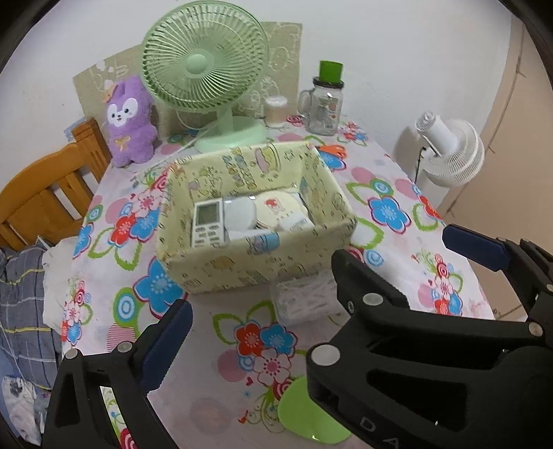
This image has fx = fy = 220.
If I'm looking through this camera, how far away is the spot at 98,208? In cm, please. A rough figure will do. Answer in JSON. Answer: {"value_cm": 35}
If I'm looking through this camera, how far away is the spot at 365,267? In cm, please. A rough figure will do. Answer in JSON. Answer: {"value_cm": 9}
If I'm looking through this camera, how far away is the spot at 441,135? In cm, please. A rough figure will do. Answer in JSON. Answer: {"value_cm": 52}
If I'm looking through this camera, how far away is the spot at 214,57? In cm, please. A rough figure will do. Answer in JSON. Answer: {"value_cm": 24}
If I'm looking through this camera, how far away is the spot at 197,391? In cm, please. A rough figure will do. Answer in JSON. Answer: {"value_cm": 17}
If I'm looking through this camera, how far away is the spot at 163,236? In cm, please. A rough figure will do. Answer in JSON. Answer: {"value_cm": 19}
